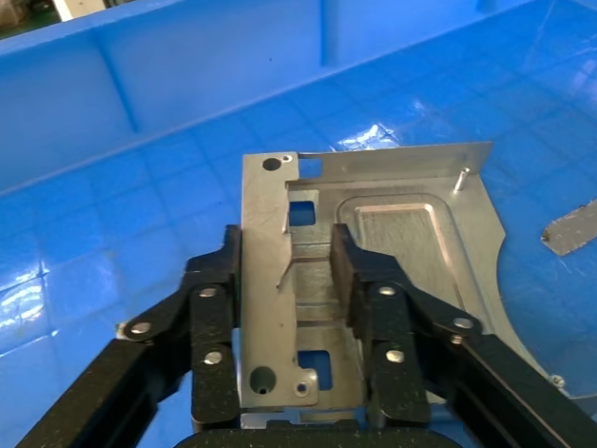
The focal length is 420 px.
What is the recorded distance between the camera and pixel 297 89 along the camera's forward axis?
340 mm

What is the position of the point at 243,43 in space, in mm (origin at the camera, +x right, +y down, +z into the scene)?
(-39, -129, 292)

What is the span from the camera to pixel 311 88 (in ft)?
1.115

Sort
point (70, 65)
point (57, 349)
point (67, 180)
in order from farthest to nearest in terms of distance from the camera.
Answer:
point (67, 180) > point (70, 65) > point (57, 349)

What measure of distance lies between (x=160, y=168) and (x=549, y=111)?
28.0cm

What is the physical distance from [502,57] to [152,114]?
285mm

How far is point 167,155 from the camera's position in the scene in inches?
11.66

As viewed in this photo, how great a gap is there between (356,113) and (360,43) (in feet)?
0.229

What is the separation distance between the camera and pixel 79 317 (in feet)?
0.707

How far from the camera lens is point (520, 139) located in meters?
0.294

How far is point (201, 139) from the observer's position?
306 mm

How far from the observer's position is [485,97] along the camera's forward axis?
1.062 feet

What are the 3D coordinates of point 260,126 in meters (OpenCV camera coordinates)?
(-0.029, -0.074, 0.313)

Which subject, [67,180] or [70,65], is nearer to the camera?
[70,65]

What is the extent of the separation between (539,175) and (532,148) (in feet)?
0.082

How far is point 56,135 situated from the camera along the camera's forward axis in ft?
0.884

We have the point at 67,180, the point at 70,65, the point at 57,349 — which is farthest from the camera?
the point at 67,180

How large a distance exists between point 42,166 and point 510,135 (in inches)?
12.94

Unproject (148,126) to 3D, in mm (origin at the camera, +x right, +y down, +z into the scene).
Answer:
(-112, -73, 299)

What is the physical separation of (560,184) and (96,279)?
0.286m

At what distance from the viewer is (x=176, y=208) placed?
26.3 cm

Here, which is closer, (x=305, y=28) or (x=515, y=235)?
(x=515, y=235)

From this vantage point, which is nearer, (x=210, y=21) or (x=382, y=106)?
(x=210, y=21)
